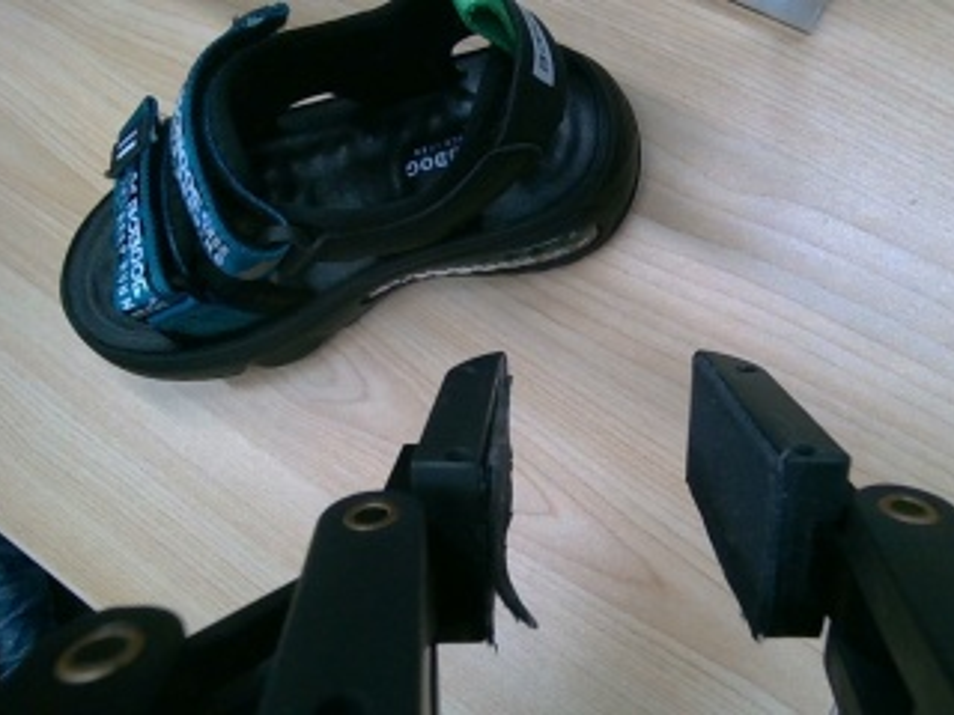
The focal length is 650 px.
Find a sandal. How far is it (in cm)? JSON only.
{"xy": [371, 159], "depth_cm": 20.7}
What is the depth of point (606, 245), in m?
0.217
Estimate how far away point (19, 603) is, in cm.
27.9
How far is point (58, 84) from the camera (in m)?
0.264
